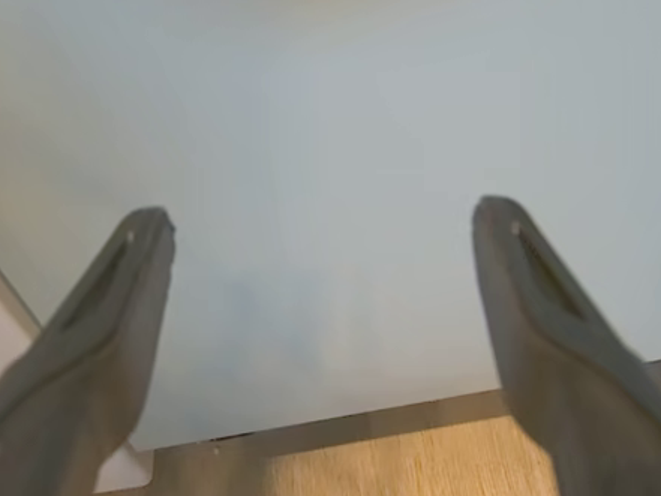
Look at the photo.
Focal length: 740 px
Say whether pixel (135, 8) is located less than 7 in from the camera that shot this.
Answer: Nope
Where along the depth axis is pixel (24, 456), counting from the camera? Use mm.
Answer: 73 mm
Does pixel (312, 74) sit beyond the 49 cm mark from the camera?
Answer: Nope
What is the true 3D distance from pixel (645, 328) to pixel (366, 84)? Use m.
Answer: 0.253 m
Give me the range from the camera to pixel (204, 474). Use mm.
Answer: 531 mm
